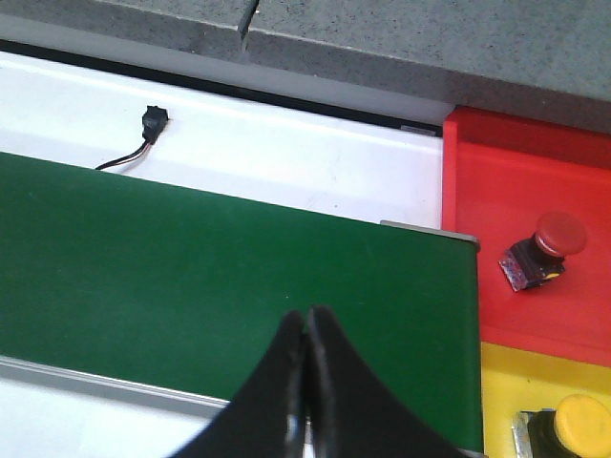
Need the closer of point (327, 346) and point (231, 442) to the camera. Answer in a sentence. Between point (231, 442) and point (327, 346), the nearer to the camera turns out to be point (231, 442).
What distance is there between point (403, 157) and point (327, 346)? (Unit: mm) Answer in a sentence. The actual distance between point (403, 157) and point (327, 346) is close to 428 mm.
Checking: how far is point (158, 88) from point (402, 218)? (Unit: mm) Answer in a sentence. Between point (158, 88) and point (402, 218), the distance is 300 mm.
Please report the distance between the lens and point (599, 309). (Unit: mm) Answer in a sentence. Point (599, 309) sits 417 mm from the camera.
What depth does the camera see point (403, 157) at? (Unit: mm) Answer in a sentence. Point (403, 157) lies at roughly 498 mm from the camera.
